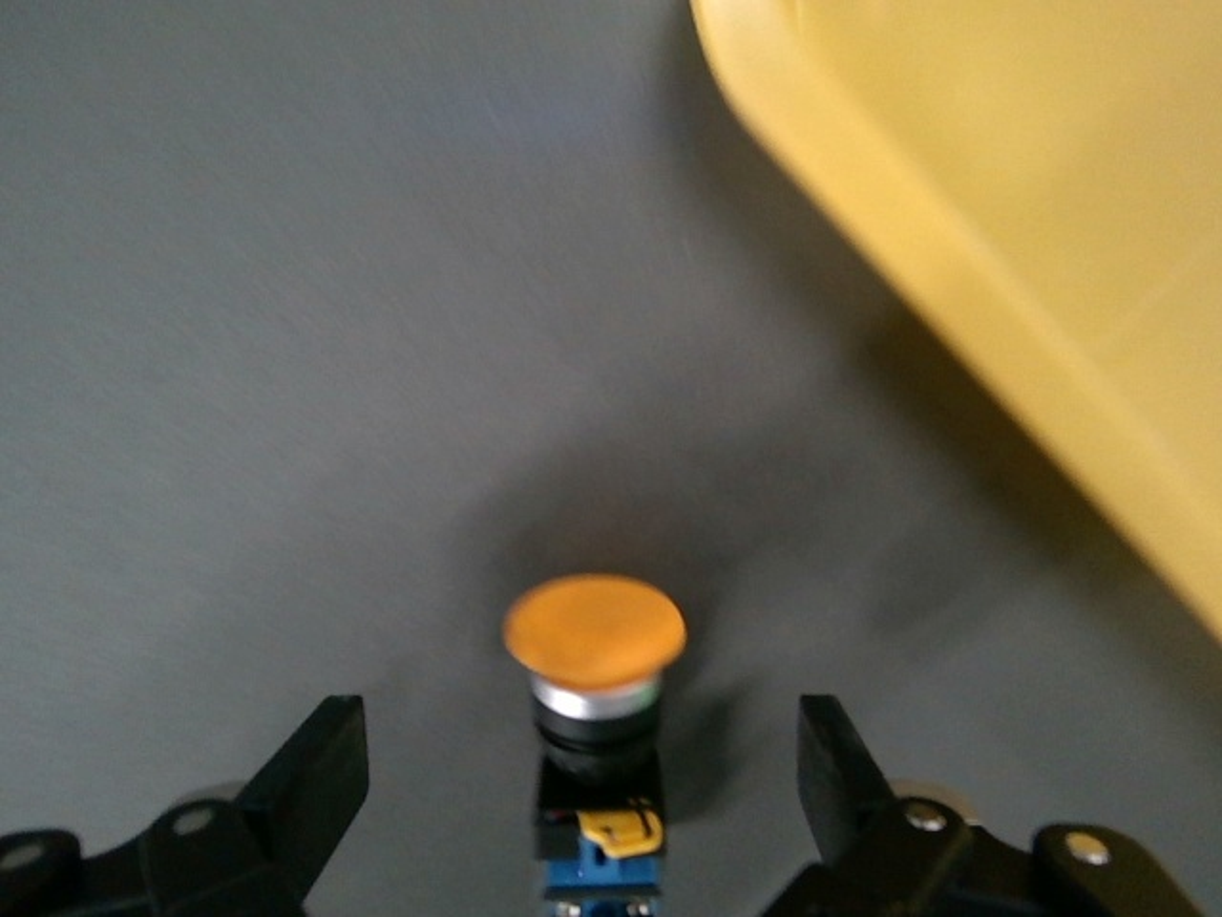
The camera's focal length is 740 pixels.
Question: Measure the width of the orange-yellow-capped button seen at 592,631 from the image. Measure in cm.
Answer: 4.0 cm

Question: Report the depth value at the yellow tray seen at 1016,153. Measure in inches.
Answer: 6.1 in

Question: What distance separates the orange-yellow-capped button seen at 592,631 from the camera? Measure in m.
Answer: 0.161 m

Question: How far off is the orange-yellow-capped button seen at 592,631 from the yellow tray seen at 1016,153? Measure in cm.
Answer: 13.6 cm

